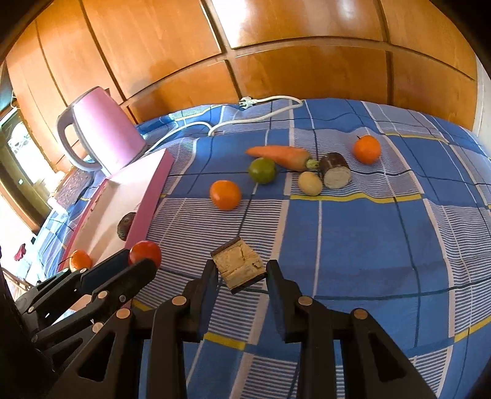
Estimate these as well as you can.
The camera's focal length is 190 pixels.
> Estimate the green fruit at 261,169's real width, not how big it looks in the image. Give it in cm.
Roughly 3.4 cm.
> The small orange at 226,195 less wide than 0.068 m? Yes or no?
Yes.
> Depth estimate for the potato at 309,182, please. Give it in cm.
Roughly 19.2 cm.
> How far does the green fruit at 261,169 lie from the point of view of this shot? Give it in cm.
Roughly 21.9 cm.
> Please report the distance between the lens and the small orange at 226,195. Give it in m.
Roughly 0.204 m.
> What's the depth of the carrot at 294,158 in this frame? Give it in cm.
Roughly 21.7 cm.
